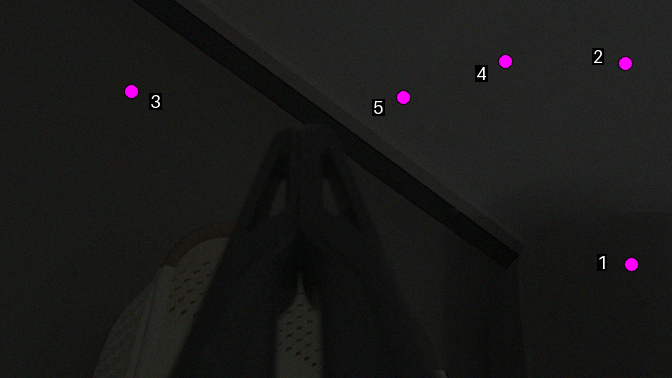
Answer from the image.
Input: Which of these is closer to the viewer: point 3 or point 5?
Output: point 3
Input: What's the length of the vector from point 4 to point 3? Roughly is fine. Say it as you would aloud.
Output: forty-five centimetres
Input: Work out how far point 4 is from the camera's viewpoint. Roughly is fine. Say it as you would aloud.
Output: sixty-nine centimetres
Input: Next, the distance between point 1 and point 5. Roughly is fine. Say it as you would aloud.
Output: thirty-three centimetres
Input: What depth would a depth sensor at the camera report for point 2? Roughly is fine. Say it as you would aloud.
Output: sixty-eight centimetres
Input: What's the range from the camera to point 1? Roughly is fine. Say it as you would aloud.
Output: sixty-nine centimetres
